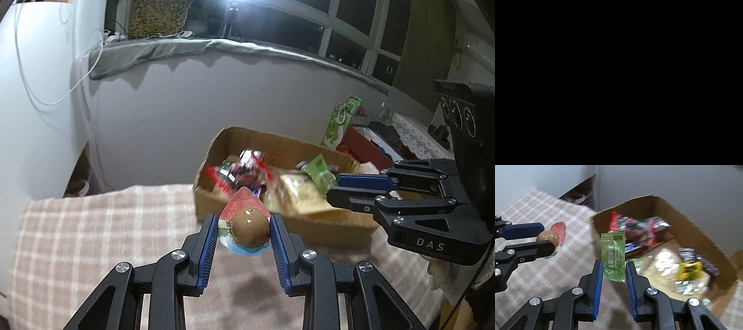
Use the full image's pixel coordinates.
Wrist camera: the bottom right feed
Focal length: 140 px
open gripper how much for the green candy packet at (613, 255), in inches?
0.8 in
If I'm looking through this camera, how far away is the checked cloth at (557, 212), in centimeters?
35.4 cm
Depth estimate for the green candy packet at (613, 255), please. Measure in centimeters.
12.5 cm
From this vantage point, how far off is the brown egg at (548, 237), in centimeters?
14.0 cm
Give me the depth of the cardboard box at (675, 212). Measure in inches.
10.6 in
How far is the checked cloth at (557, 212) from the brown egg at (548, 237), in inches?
9.2 in
